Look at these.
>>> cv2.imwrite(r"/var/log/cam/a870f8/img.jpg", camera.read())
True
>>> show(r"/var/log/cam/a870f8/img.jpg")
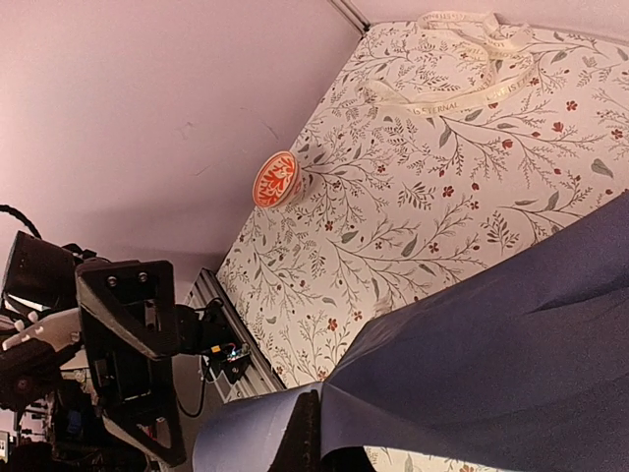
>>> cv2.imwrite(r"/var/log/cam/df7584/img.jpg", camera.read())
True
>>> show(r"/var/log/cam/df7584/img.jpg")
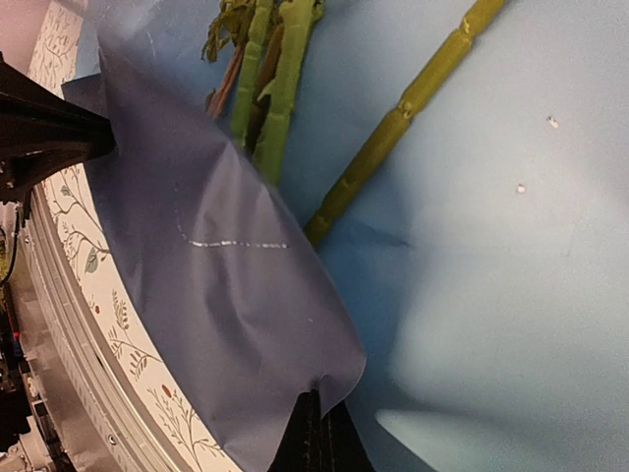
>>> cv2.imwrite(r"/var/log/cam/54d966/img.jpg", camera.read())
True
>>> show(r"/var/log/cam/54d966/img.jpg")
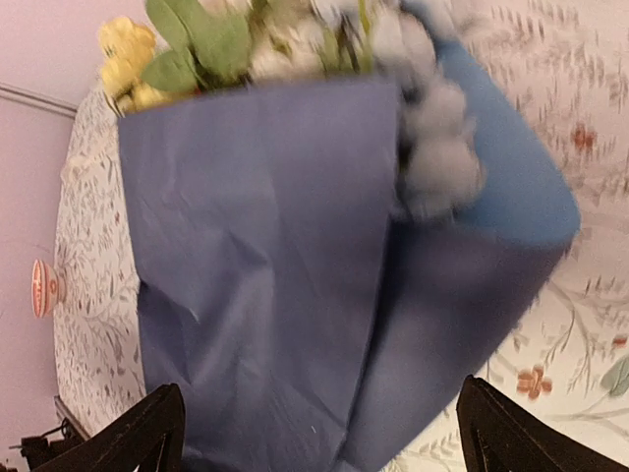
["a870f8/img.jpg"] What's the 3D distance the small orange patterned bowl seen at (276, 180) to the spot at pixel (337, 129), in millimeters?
The small orange patterned bowl seen at (276, 180) and the spot at pixel (337, 129) sit about 153mm from each other.
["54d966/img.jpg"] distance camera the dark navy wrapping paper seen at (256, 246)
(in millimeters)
The dark navy wrapping paper seen at (256, 246) has a depth from the camera of 165mm.
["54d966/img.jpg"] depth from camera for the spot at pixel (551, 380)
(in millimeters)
Looking through the camera, the spot at pixel (551, 380) is about 126mm away.
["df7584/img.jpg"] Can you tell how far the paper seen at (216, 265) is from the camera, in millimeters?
The paper seen at (216, 265) has a depth from the camera of 116mm.
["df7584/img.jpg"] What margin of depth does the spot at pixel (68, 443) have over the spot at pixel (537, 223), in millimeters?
Subtracting the depth of the spot at pixel (537, 223) from that of the spot at pixel (68, 443) gives 329mm.
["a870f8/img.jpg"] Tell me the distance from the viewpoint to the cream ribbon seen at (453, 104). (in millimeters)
The range from the camera to the cream ribbon seen at (453, 104) is 457mm.
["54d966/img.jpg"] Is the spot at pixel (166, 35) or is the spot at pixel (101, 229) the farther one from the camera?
Between the spot at pixel (101, 229) and the spot at pixel (166, 35), the one that lies farther from the camera is the spot at pixel (101, 229).
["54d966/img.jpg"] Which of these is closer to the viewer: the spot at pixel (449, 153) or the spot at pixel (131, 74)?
Of the spot at pixel (449, 153) and the spot at pixel (131, 74), the lower depth value goes to the spot at pixel (449, 153).
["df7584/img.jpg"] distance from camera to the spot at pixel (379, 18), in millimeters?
The picture puts the spot at pixel (379, 18) at a depth of 78mm.
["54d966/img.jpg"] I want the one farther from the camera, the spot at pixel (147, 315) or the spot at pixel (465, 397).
Out of the spot at pixel (147, 315) and the spot at pixel (465, 397), the one further from the camera is the spot at pixel (147, 315).
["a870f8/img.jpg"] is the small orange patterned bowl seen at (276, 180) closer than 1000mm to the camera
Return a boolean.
True
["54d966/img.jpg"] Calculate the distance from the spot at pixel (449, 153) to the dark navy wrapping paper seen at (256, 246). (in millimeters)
The distance of the spot at pixel (449, 153) from the dark navy wrapping paper seen at (256, 246) is about 103mm.
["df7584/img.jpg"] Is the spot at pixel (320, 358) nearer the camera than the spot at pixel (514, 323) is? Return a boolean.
False
